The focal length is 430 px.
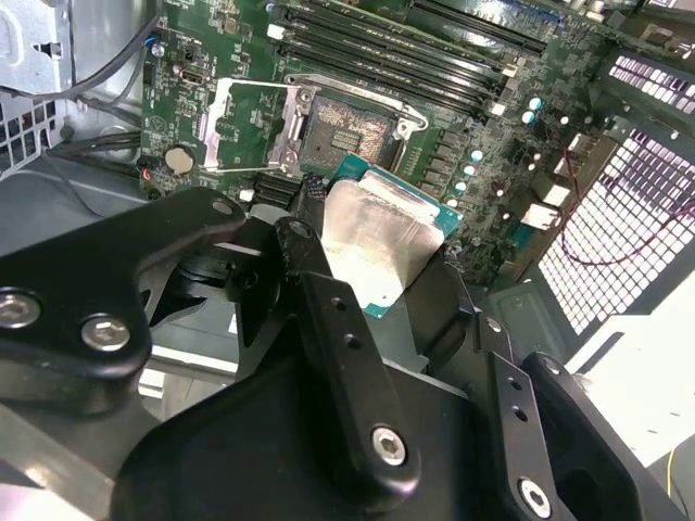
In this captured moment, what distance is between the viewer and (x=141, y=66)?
29.4 cm

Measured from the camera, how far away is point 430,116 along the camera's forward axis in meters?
0.298

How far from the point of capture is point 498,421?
0.259 feet

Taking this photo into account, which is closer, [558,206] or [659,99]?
[659,99]

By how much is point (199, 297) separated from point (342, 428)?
2.08 inches

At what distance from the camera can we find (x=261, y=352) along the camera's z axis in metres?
0.096

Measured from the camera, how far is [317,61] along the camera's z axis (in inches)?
10.93

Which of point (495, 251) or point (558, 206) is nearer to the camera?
point (558, 206)

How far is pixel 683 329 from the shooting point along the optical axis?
16.20 inches

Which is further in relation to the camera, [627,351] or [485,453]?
[627,351]

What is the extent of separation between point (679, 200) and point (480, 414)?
0.206 metres

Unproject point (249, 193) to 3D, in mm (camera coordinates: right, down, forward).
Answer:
(-71, -48, 318)

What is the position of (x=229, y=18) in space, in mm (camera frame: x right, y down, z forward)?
(-72, -149, 266)

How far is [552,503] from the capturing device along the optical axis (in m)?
0.067

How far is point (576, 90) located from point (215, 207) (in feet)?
0.916

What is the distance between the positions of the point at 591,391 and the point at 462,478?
218mm

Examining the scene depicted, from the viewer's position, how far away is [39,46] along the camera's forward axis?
20.3cm
